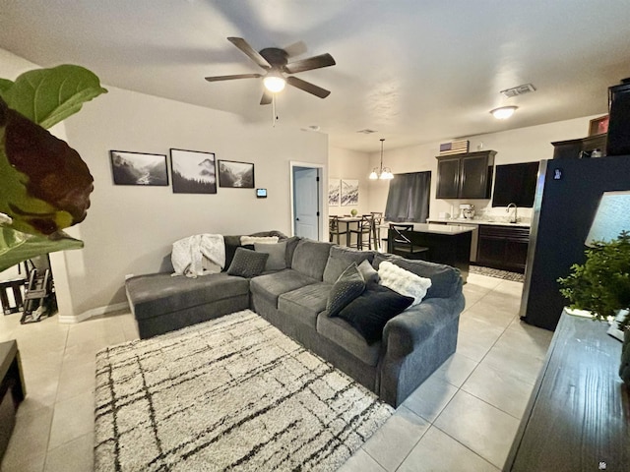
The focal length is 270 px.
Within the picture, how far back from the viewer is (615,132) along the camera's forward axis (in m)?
2.33

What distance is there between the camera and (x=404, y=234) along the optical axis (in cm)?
410

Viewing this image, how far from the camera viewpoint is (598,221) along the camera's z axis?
122cm

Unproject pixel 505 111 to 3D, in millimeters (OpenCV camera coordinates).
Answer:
(2493, -1630, 3561)

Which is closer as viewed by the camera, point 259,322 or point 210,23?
point 210,23

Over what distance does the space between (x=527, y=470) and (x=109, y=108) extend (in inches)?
162

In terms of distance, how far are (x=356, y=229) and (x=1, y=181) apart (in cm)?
629

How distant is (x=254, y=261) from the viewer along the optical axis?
10.7 feet

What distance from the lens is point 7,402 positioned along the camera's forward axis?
1.61m

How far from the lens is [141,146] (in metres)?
3.18

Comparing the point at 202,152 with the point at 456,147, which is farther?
the point at 456,147

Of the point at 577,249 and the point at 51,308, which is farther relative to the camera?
the point at 51,308

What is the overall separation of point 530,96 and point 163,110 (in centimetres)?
441

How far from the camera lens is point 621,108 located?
7.44 feet

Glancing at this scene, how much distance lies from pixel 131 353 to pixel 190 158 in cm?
234

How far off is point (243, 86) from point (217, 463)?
318 cm

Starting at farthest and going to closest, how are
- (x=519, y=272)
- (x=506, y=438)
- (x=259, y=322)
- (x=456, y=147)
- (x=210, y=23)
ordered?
(x=456, y=147) → (x=519, y=272) → (x=259, y=322) → (x=210, y=23) → (x=506, y=438)

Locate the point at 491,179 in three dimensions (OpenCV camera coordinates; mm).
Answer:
(3355, -1075, 5164)

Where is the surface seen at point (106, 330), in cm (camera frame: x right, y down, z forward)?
(-210, 96, 275)

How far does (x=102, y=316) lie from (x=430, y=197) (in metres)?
6.17

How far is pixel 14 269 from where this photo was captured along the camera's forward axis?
341cm

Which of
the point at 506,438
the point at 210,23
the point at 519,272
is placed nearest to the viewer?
the point at 506,438

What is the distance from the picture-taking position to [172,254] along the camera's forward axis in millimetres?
3320
